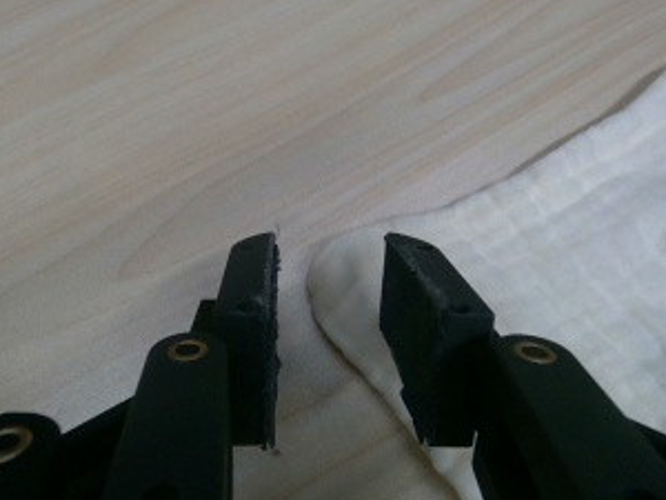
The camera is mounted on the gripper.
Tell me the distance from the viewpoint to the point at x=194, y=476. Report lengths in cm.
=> I'd estimate 4.8 cm.
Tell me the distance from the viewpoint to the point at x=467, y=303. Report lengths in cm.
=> I'd estimate 7.7 cm.
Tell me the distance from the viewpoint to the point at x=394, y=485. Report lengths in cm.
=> I'd estimate 10.6 cm.
